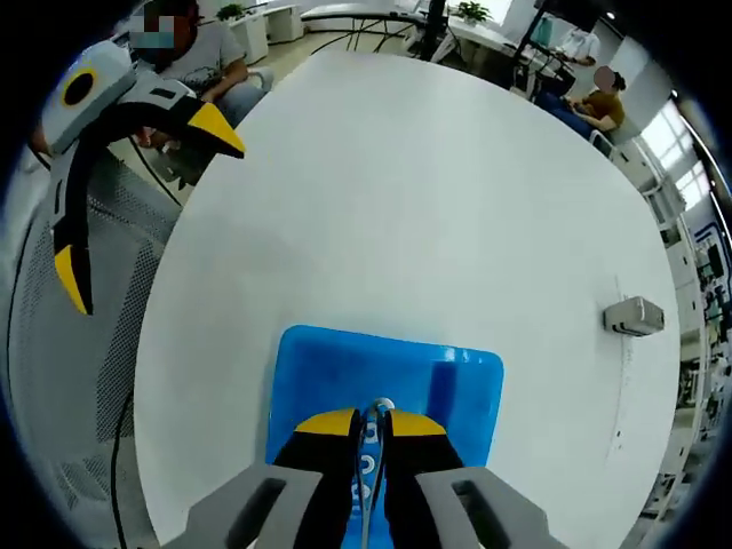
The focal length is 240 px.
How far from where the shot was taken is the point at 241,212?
18.8 cm

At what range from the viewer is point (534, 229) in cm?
21.0

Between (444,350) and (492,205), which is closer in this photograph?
(444,350)

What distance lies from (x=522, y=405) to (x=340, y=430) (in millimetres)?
170

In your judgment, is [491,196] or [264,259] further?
[491,196]

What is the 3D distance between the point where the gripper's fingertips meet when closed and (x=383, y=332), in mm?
55

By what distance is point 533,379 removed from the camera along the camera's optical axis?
166 mm

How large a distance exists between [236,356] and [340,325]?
83 millimetres

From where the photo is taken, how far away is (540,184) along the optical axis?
23.3 centimetres

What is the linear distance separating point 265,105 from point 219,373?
0.335 metres

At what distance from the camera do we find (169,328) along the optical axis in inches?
6.06

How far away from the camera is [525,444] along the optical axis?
149 millimetres

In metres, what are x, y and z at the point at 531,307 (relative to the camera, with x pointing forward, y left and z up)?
(0.184, -0.148, -0.013)

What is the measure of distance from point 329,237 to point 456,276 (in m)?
0.106

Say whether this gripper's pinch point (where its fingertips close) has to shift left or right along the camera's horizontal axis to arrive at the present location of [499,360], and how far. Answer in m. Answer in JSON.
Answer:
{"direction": "right", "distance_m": 0.069}

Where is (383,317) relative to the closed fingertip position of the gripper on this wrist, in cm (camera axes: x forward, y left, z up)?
(4.7, -0.7, 4.4)

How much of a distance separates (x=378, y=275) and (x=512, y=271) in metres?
0.125

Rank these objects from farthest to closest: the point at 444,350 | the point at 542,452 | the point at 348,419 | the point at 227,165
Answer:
the point at 227,165
the point at 542,452
the point at 444,350
the point at 348,419

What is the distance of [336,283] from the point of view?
0.176 meters

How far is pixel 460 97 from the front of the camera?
0.277 meters

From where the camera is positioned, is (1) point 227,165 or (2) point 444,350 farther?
(1) point 227,165

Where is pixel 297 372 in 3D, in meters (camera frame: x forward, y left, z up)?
(0.119, 0.037, -0.042)

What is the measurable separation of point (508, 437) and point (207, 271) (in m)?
0.290

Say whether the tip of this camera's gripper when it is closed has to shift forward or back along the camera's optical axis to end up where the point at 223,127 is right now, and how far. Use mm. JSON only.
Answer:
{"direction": "back", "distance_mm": 27}

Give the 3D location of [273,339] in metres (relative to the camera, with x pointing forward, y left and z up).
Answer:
(0.161, 0.068, -0.033)

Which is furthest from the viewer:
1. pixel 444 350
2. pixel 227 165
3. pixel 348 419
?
pixel 227 165

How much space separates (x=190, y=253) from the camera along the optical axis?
0.174 m
